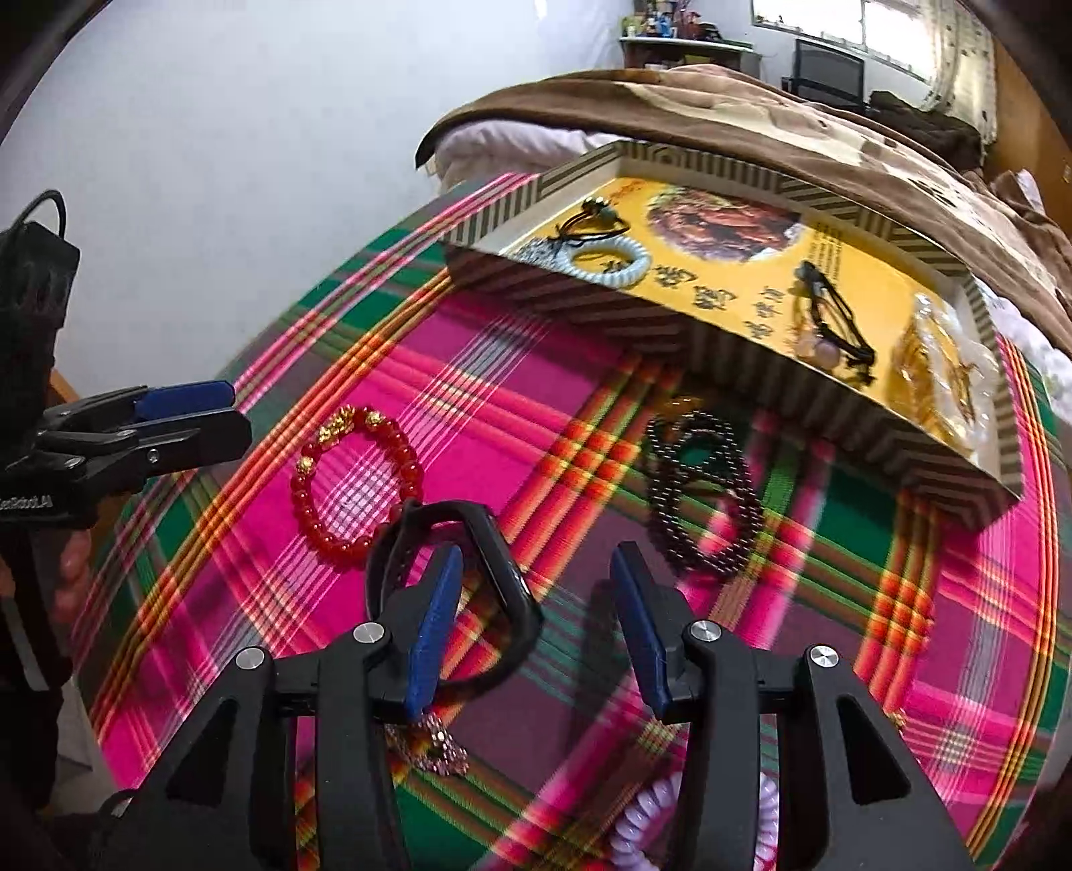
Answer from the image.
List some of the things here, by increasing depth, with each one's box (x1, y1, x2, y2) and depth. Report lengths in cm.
- striped cardboard box: [444, 141, 1023, 529], 11.8 cm
- black bangle bracelet: [365, 500, 543, 704], 13.1 cm
- black cord bracelet: [646, 411, 764, 582], 14.4 cm
- black cord bracelet: [795, 261, 876, 385], 14.5 cm
- red bead bracelet: [291, 405, 423, 569], 17.6 cm
- light blue coil hair tie: [553, 236, 652, 289], 22.1 cm
- black cord bracelet: [554, 197, 630, 246], 24.6 cm

